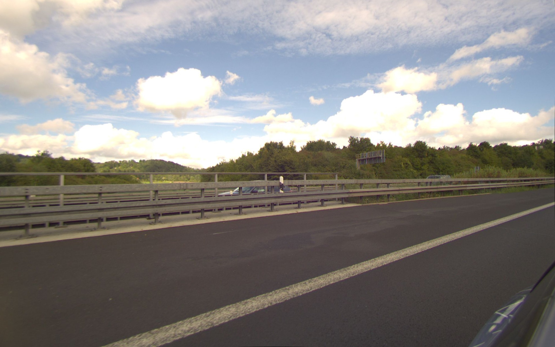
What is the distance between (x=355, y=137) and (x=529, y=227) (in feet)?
245

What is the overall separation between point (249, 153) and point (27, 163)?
53.4 metres

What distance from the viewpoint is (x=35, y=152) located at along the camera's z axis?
74074 mm

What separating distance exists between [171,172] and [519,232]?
9.56 meters

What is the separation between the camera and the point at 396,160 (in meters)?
78.6

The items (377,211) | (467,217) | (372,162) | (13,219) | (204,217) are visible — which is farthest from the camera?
(372,162)

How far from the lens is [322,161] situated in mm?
69002

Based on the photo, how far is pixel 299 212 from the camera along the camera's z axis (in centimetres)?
987

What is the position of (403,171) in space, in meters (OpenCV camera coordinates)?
(34.02, 0.41, 75.43)

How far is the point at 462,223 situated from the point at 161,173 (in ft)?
29.0

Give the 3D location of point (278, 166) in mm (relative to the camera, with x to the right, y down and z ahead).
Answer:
(580, -383, 33002)

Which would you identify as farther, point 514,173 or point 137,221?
point 514,173

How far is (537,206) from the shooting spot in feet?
40.1

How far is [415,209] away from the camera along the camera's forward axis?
1099 cm

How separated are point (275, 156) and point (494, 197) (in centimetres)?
2229

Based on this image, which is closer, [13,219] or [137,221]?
[13,219]

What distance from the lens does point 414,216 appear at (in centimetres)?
940

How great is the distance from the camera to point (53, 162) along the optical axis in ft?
229

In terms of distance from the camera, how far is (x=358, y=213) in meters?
9.87

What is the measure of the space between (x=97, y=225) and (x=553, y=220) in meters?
13.2

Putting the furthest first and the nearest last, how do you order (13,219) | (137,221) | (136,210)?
(137,221), (136,210), (13,219)

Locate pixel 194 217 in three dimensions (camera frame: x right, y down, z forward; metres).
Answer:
(-2.36, 1.35, 8.56)

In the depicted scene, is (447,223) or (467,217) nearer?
(447,223)
